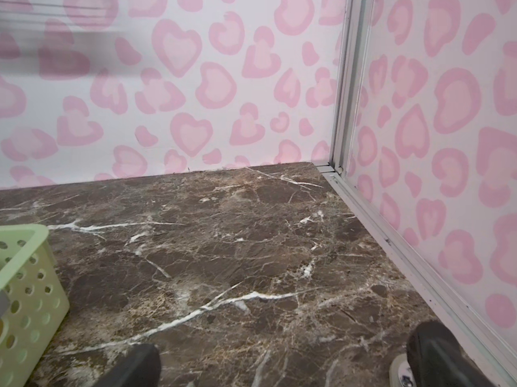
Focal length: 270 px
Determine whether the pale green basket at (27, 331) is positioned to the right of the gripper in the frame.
no

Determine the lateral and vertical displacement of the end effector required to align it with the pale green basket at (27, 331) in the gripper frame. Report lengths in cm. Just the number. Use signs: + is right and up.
(-19.3, -8.1)

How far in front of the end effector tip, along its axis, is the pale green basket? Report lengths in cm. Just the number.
7.6

